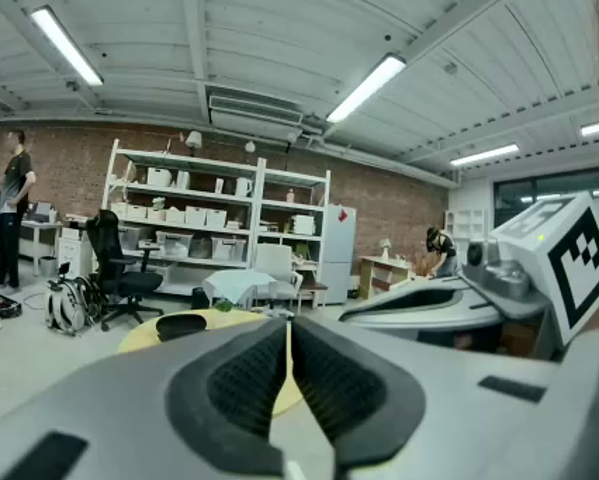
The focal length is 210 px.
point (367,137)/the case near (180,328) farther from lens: Point (367,137)
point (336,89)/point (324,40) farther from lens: Point (336,89)
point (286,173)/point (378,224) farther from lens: Point (378,224)
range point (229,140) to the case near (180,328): 3.12 m
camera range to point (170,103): 2.52 m
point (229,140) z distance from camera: 3.02 m
